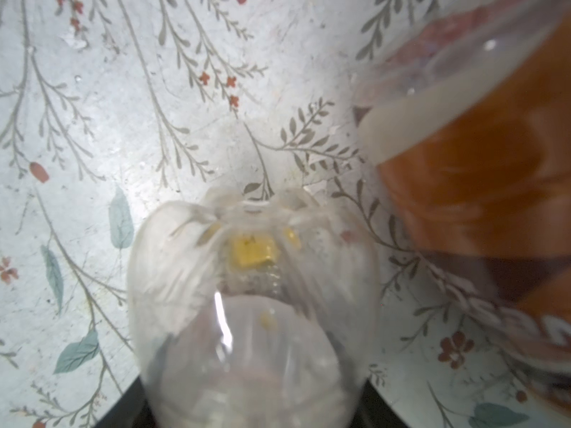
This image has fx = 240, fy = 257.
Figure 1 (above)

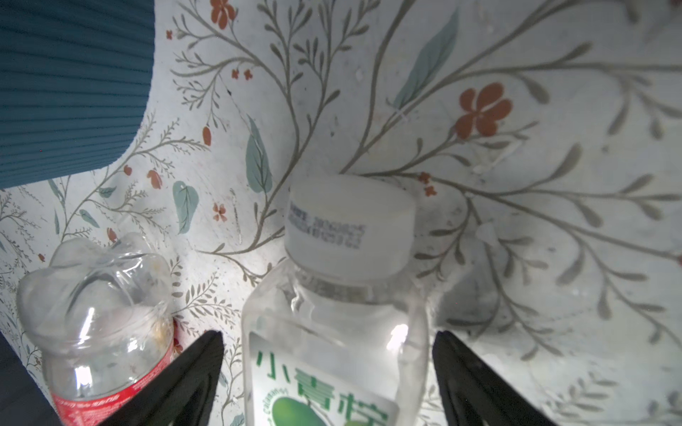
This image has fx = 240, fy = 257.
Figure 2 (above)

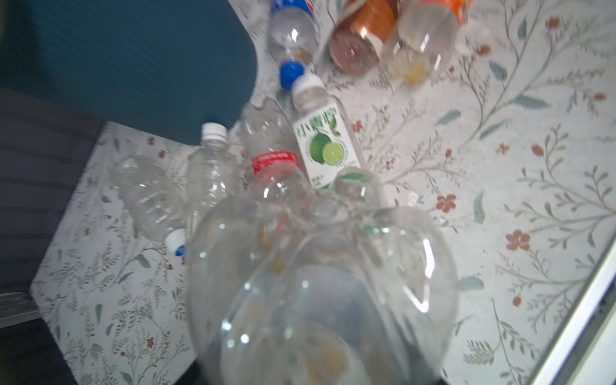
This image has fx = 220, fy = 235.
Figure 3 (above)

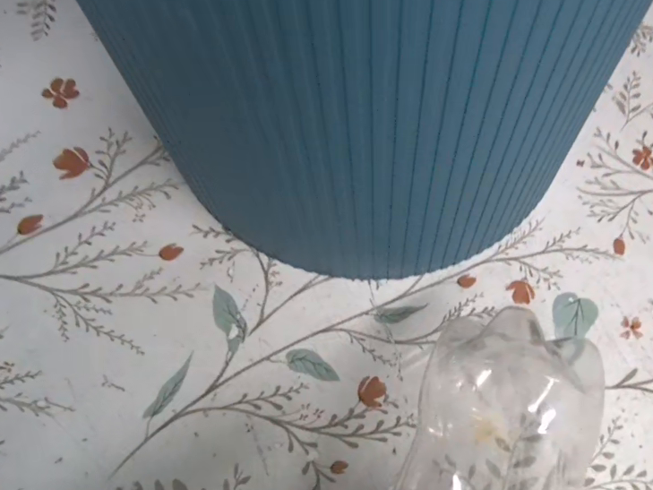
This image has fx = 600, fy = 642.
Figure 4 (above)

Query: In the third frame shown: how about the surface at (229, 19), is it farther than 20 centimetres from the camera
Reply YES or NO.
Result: YES
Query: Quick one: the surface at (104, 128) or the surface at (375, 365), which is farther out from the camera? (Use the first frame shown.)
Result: the surface at (375, 365)
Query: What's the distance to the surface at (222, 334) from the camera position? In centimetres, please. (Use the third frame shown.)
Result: 9.6 centimetres
